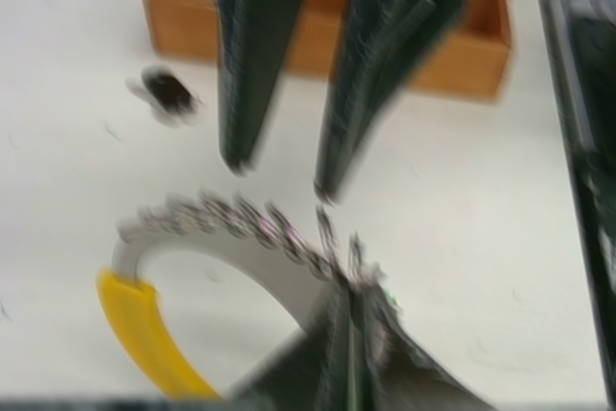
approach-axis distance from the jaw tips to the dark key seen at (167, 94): 9.3 inches
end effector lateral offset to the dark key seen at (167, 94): Left: 5.1 inches
